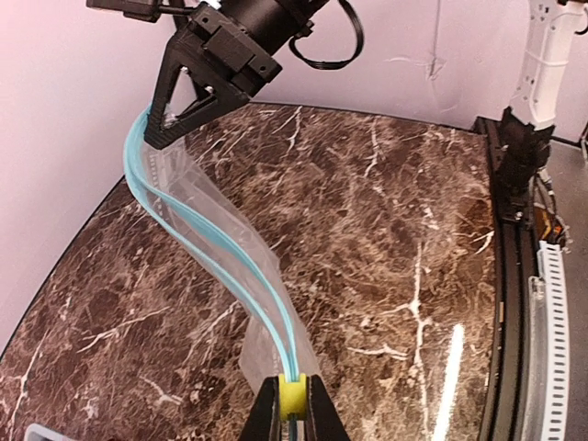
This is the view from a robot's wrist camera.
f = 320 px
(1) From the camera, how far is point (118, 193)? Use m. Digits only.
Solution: 0.580
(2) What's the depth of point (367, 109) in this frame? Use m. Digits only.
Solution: 0.713
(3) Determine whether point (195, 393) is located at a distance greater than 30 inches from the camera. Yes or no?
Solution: No
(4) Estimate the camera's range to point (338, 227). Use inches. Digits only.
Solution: 18.0
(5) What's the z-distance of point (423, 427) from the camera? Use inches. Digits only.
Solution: 10.6
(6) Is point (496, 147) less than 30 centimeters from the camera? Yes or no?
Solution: No
